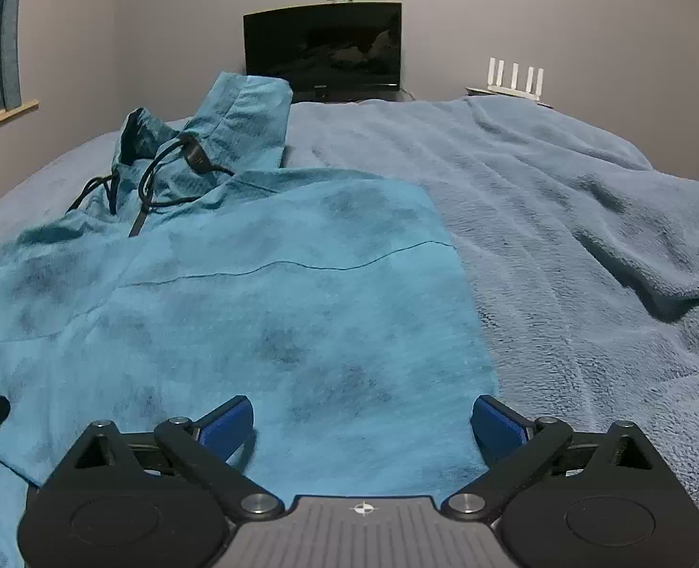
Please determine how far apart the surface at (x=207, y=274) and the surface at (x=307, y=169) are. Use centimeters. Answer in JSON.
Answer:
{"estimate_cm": 17}
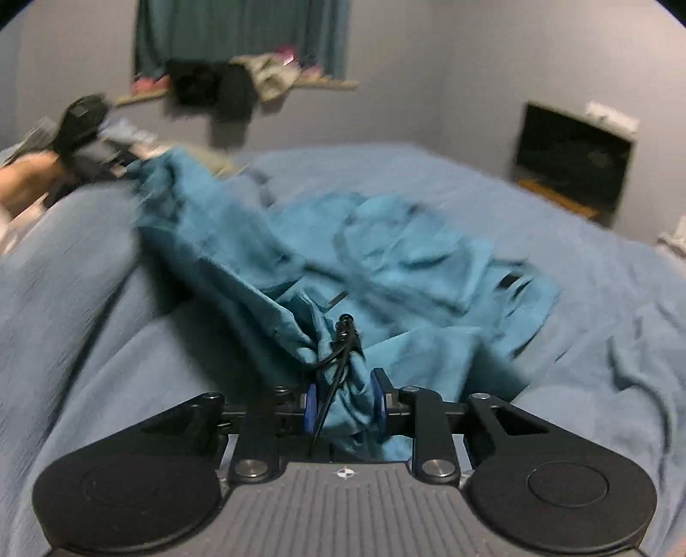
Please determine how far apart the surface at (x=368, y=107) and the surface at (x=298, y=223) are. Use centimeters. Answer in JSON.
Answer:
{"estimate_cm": 231}
